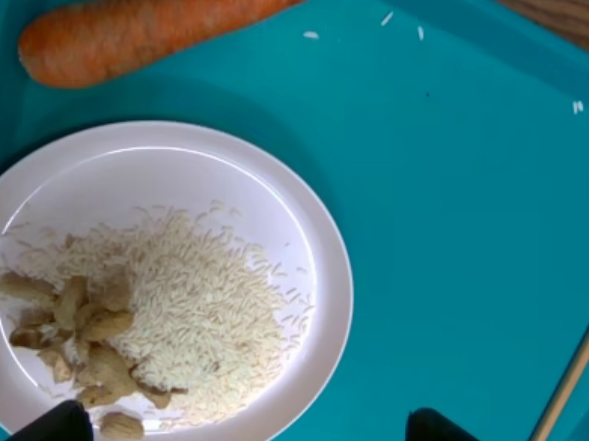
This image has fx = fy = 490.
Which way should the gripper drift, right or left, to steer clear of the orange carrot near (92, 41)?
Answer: right
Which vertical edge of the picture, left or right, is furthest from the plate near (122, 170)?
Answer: right
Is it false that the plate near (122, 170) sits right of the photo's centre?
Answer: yes
